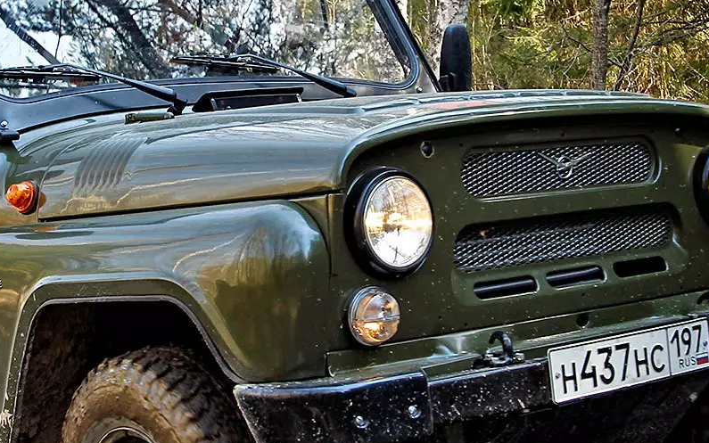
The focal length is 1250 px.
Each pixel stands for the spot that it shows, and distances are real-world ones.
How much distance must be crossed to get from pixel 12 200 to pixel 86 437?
0.70 m

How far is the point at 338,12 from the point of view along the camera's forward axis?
4.53 metres

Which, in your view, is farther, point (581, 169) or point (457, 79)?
point (457, 79)

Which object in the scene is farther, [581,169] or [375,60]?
[375,60]

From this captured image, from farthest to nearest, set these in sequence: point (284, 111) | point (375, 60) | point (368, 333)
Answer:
1. point (375, 60)
2. point (284, 111)
3. point (368, 333)

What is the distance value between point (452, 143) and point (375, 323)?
1.59 ft

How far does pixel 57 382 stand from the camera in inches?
137

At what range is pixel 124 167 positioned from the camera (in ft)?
10.5

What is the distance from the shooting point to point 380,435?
268 cm

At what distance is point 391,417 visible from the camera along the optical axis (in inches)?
106

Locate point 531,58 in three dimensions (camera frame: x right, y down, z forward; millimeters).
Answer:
(1694, -1568, 12448)

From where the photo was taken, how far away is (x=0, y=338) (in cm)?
344

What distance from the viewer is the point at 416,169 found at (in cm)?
293

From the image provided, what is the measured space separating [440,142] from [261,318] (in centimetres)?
61

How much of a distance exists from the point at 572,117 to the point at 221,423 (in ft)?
3.81

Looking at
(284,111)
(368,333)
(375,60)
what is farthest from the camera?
(375,60)

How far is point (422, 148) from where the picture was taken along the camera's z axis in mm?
2942

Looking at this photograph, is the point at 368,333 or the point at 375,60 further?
the point at 375,60

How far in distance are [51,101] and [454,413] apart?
1.64 m

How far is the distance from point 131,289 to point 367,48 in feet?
5.86

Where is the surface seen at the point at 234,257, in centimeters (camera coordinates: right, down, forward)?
(-27, 8, 279)

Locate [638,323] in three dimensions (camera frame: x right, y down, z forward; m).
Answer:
(0.71, 0.26, 3.24)

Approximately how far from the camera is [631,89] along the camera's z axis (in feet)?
45.0
